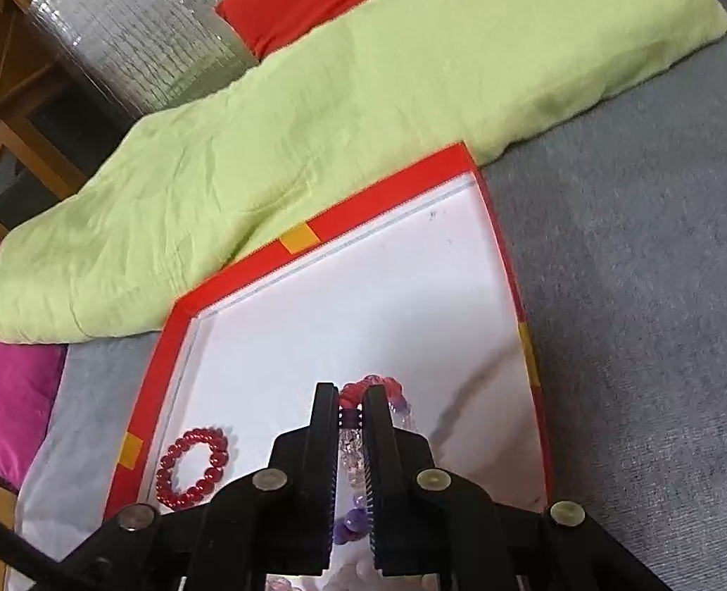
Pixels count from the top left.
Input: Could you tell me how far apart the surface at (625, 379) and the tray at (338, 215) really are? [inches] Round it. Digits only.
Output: 8
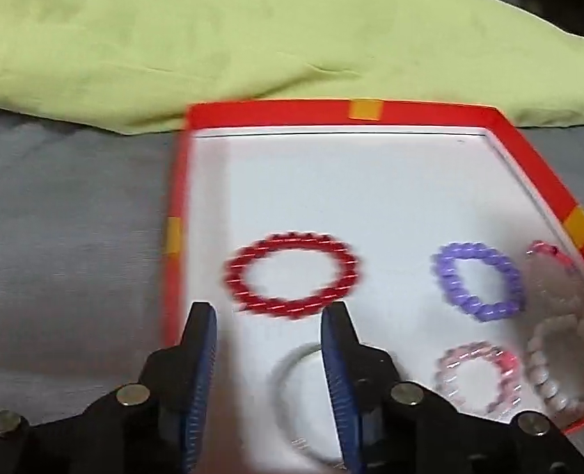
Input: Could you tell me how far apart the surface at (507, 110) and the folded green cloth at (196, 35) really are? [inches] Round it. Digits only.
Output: 12
